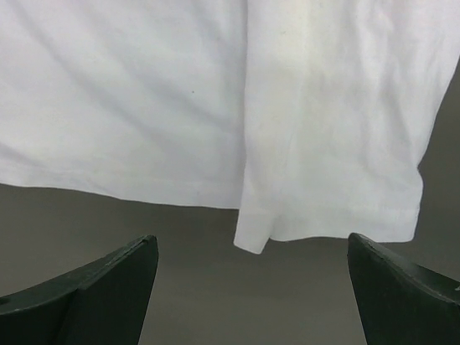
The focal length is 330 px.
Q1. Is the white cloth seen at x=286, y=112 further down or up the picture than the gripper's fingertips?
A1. up

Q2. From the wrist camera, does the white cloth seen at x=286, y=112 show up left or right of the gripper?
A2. right

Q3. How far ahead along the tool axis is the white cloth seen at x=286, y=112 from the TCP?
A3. approx. 7.0 centimeters

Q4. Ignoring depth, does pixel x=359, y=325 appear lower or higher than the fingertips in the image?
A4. lower

